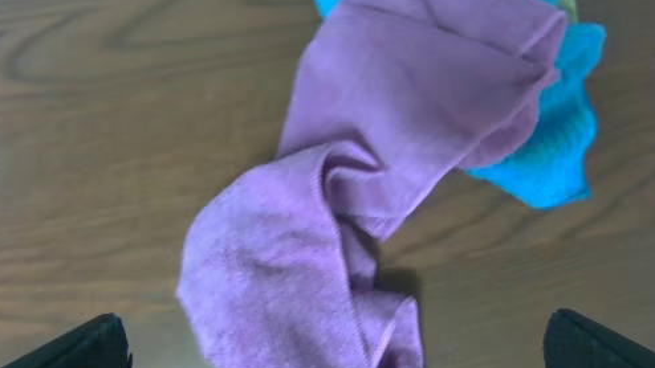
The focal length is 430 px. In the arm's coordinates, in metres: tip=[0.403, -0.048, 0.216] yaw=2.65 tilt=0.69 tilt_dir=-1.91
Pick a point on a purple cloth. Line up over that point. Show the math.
Purple cloth: at (424, 76)
Going straight down, the gripper lands at: (365, 316)
Offset right in the image ~ 0.040 m
Offset up in the image ~ 0.144 m
Image right, in the arm's axes = (cos(yaw), sin(yaw)) = (cos(2.65), sin(2.65)) = (-0.882, 0.472)
Image up, in the arm's axes = (-sin(yaw), cos(yaw)) = (-0.472, -0.882)
Move = offset right * image right + offset up * image up = 0.040 * (-0.882, 0.472) + 0.144 * (-0.472, -0.882) = (-0.103, -0.108) m
New position = tip + move = (0.403, -0.048) + (-0.103, -0.108) = (0.300, -0.156) m
Length of the move = sqrt((-0.103)**2 + (-0.108)**2) = 0.149 m
Lined up already (within 0.02 m)? 0.149 >= 0.02, so no
